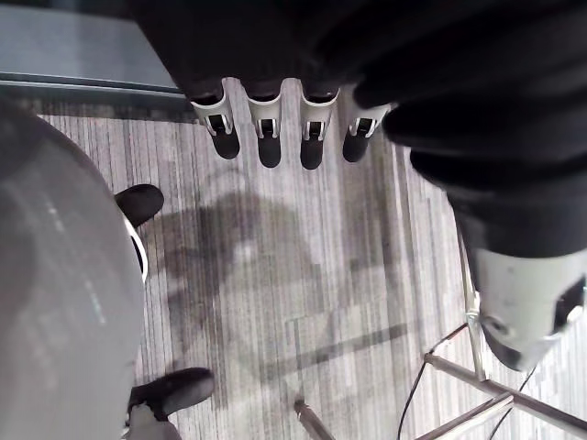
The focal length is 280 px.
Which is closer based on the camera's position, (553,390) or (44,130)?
(44,130)

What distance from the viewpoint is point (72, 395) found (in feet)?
0.325

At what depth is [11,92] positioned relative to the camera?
419 millimetres

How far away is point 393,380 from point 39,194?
2.755 feet

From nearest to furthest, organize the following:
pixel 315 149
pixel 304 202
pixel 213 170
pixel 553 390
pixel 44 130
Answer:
1. pixel 44 130
2. pixel 315 149
3. pixel 213 170
4. pixel 304 202
5. pixel 553 390

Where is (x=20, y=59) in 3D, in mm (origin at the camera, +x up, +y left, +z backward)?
(223, 371, -359)

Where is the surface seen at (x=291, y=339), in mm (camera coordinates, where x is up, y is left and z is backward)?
(-254, 26, -644)

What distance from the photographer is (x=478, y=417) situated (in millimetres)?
540

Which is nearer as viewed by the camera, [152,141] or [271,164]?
[271,164]

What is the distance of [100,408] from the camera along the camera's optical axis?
11.0cm

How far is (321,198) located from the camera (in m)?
0.692

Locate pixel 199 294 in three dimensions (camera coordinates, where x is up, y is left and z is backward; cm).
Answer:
(-13.4, 21.0, -57.2)

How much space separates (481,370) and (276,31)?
31.00 inches

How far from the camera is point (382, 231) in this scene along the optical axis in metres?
0.758

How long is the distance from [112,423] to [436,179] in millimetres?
157

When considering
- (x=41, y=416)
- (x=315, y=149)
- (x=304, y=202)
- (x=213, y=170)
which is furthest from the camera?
(x=304, y=202)

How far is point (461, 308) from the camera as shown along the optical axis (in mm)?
857

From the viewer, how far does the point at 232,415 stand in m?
0.587

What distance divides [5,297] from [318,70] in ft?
0.371

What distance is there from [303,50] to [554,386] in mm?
1570

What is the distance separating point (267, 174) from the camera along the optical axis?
0.639 meters

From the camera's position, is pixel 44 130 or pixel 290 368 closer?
pixel 44 130

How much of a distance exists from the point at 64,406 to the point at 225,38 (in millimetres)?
128
